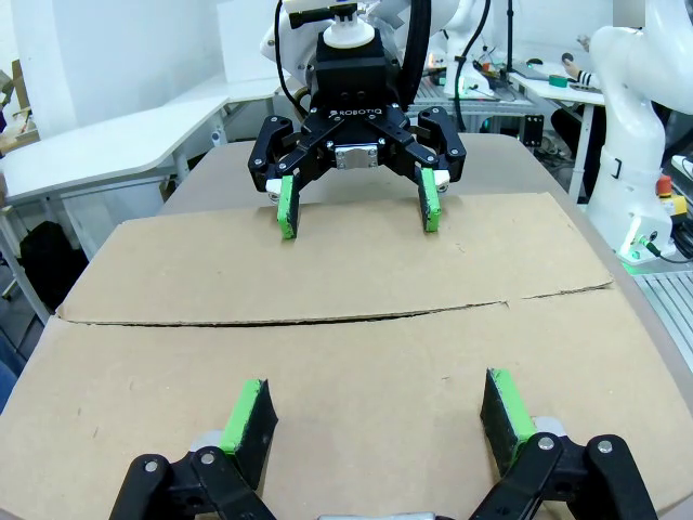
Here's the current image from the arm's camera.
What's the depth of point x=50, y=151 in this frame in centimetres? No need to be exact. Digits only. 99
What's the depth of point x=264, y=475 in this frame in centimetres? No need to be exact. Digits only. 13
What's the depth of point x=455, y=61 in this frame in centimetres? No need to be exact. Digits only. 148
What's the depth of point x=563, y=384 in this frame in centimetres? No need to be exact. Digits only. 15
